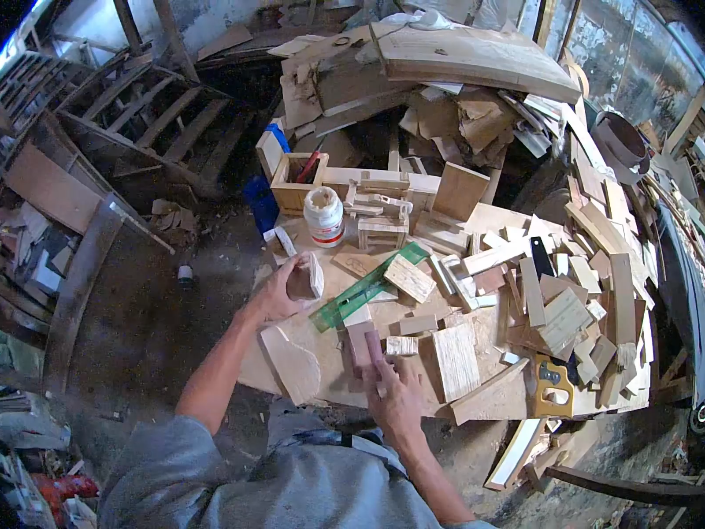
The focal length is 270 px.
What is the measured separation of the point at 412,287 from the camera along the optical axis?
0.528 meters

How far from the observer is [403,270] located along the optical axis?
533 millimetres

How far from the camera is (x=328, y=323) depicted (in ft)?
1.716

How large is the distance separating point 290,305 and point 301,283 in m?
0.079

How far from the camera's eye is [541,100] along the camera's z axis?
610 mm

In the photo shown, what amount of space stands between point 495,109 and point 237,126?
1.885 m

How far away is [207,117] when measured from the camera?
173.0cm

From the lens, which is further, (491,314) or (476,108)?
(476,108)

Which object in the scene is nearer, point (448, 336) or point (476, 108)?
point (448, 336)

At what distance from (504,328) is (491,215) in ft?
0.951

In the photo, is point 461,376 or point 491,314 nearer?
point 461,376

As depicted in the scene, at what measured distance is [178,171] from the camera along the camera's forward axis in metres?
1.624

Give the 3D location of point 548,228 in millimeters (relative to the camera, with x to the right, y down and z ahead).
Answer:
(538, -103, 598)

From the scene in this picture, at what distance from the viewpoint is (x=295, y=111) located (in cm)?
98.6

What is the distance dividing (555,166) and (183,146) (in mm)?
2324

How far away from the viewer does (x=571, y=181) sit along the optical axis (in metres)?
0.655

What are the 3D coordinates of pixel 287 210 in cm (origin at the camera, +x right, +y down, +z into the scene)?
(-15.4, -13.0, 62.6)

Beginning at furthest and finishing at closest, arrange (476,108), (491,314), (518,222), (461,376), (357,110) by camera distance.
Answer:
(357,110) > (476,108) > (518,222) > (491,314) > (461,376)

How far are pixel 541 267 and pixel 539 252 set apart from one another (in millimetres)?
39

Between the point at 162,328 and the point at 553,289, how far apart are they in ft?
6.009

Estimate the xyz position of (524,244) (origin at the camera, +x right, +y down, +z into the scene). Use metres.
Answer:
(0.414, -0.052, 0.556)

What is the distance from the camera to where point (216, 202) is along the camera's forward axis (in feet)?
5.666

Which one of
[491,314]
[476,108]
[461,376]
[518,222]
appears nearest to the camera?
[461,376]
